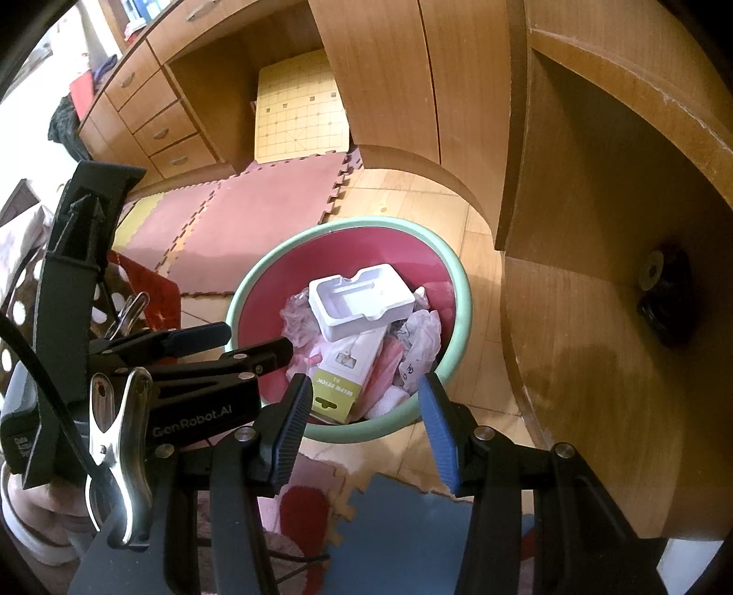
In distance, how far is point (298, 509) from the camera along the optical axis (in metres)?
0.389

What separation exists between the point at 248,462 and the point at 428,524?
42.6 cm

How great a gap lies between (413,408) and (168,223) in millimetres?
1321

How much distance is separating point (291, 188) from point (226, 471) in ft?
2.974

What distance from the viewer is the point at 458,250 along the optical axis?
0.593m

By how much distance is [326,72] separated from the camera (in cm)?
75.2

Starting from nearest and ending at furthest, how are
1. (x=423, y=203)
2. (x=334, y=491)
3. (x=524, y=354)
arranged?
(x=524, y=354)
(x=334, y=491)
(x=423, y=203)

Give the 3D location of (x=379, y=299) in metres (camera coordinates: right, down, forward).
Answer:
(0.013, -0.009, 0.336)

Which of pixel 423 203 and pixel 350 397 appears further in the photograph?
pixel 423 203

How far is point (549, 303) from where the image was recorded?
1.167ft

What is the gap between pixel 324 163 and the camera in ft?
2.831

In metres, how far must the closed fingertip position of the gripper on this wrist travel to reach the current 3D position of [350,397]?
0.160

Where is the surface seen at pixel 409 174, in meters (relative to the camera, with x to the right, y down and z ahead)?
(0.119, -0.383, 0.750)

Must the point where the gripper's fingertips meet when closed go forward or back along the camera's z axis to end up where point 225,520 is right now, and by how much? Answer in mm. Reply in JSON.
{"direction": "back", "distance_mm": 84}

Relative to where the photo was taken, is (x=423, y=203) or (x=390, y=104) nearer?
(x=390, y=104)

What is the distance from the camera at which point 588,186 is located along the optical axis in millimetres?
205

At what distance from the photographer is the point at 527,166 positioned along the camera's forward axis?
22.9 cm

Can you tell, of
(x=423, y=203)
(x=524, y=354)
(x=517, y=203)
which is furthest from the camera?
(x=423, y=203)

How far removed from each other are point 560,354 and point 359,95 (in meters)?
0.653

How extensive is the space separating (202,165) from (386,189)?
862mm

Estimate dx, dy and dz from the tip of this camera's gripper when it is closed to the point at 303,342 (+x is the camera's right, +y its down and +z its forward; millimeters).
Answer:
(-84, 9, 225)

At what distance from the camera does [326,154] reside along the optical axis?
88.9cm

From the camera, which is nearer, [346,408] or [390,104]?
[346,408]

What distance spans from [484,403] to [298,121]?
1.063 meters

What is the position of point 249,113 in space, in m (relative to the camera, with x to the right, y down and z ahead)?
(-0.525, -0.857, 0.952)

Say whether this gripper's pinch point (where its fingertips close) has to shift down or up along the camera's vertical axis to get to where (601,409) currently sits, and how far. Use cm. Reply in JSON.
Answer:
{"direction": "down", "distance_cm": 10.3}

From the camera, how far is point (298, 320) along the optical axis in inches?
14.19
